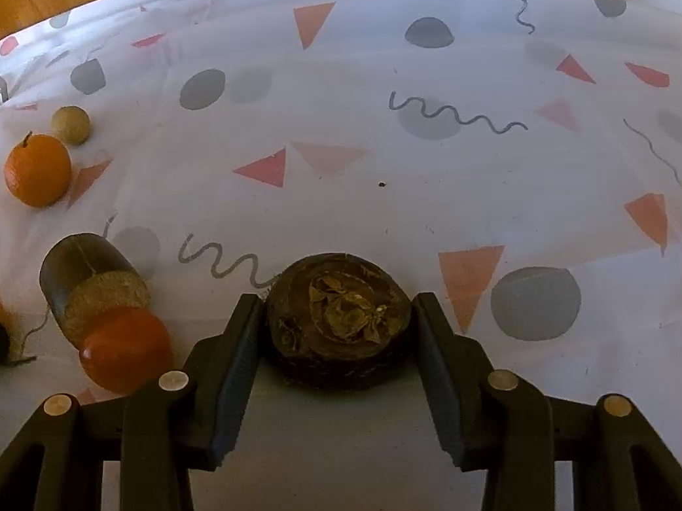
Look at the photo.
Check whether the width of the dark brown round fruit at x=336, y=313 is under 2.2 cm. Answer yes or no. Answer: No.
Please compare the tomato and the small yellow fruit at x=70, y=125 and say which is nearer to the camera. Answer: The tomato.
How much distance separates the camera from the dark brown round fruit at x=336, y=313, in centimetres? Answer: 10.4 cm.
